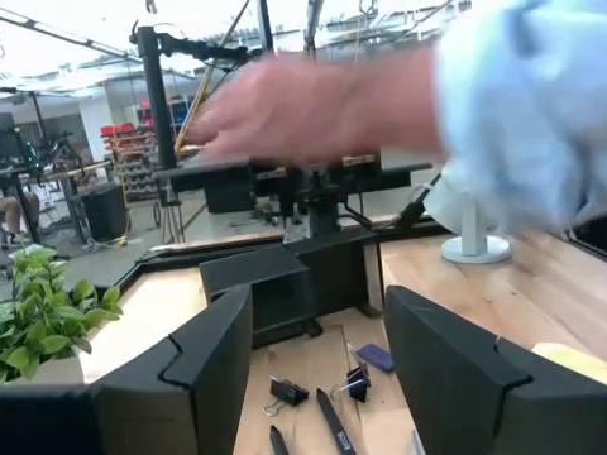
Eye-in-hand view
> Looking at the image, is the blue eraser-like block situated on the gripper's left or right?
right
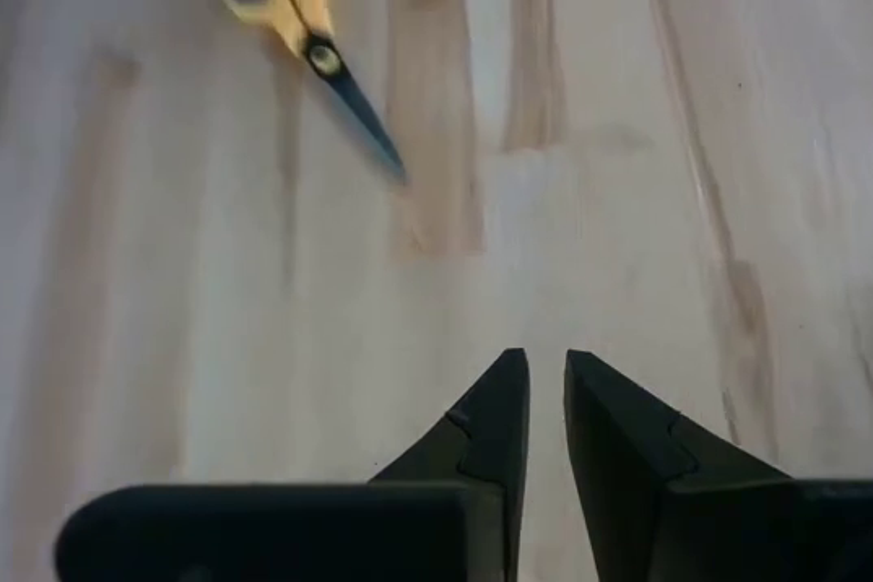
> Looking at the image, is the scissors situated on the gripper's left or right?
left
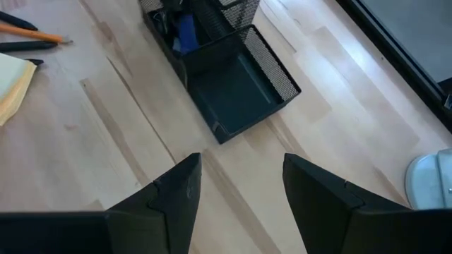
> Looking at the image, is the orange pencil situated on the gripper's left or right?
left
